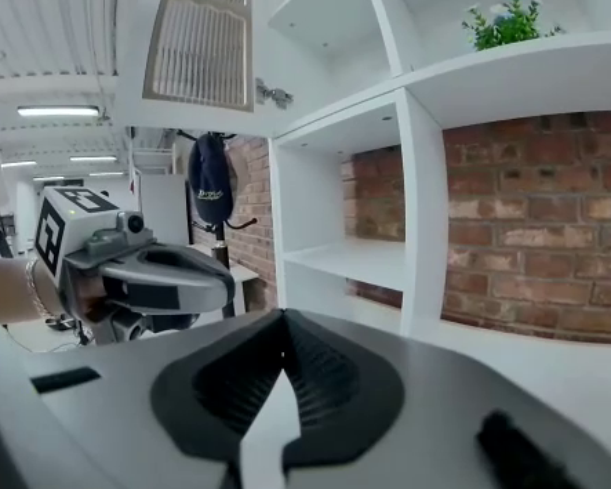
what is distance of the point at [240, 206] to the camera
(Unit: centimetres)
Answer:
123.9 cm
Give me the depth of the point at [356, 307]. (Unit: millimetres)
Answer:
608 mm
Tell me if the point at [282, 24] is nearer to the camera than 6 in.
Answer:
no
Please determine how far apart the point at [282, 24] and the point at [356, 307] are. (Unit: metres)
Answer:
0.794 m
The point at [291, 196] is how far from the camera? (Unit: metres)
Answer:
0.444 m
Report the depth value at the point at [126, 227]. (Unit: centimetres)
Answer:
15.3 cm
